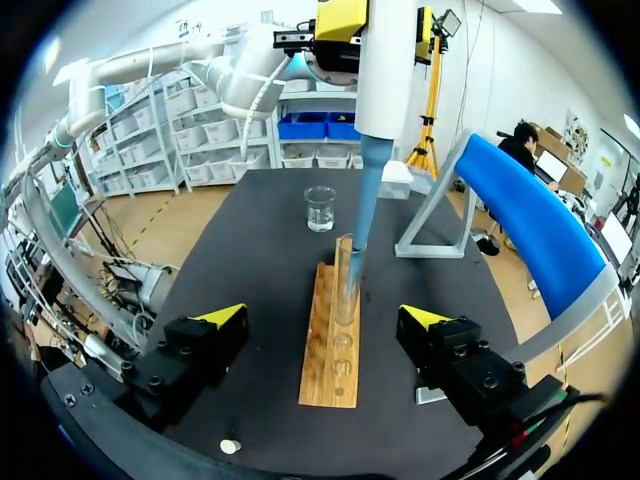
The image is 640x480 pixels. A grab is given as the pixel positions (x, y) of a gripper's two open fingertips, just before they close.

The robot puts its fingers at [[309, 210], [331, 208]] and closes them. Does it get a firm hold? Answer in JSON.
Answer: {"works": false, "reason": "too_narrow"}

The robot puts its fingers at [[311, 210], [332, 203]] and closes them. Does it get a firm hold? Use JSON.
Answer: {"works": false, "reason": "too_narrow"}

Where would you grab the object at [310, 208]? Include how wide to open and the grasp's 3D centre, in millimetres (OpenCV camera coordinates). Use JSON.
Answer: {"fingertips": [[301, 206], [339, 205]], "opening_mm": 82, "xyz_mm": [-9, -59, 451]}

